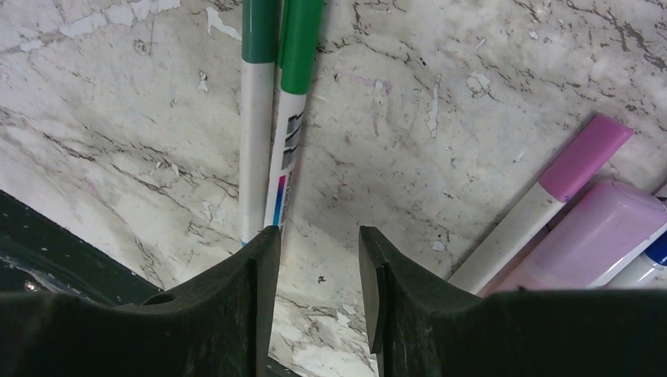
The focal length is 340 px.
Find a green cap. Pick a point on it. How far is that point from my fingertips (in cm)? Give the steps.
Where the fingertips would meet: pixel (320, 232), depth ≈ 14.9 cm
Green cap: pixel (300, 50), depth ≈ 11.8 cm
Forward = object depth - fingertip depth = 11.8 - 14.9 = -3.1 cm
Right of the fingertips ≈ -0.6 cm
Down from the fingertips ≈ -6.7 cm
Straight-line distance = √(forward² + right² + down²) = √((-3.1)² + (-0.6)² + (-6.7)²) = 7.4 cm
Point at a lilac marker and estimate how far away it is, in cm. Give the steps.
Position in the image: (605, 133)
Edges: (526, 192), (551, 217)
Apparent size = √((551 - 526)² + (217 - 192)²) = 35 px
Actual size ≈ 1.2 cm
Distance from the camera = focal length · actual size / apparent size = 340 · 1.2 / 35 = 11.7 cm
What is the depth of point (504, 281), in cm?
14.9
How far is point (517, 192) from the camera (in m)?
0.135
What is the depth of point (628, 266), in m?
0.132
